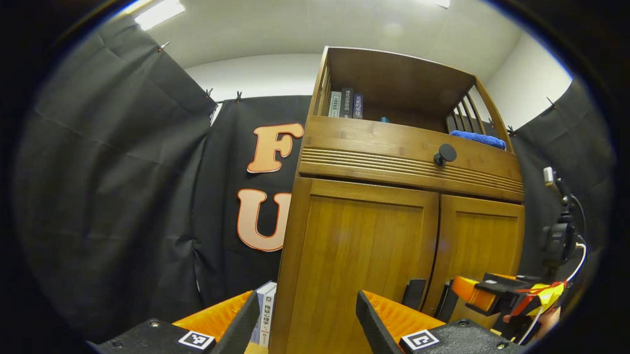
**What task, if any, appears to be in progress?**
Possibly approaching a cabinet to manipulate it; the exact task is unclear

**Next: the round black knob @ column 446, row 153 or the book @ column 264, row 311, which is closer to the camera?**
The round black knob

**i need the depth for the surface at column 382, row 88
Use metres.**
Approx. 0.668 m

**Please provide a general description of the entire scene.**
A wide-angle view shows a tall wooden cabinet with two lower doors, a drawer and an open upper shelf, surrounded by dark hanging curtains. Large letters are attached to the curtain on the left, and orange and black gripper parts bearing square markers appear along the bottom. Another orange and black device with cables is visible at the lower right.

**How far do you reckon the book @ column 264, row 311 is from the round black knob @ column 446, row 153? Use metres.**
Approx. 0.587 m

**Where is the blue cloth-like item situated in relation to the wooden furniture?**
On its open upper shelf

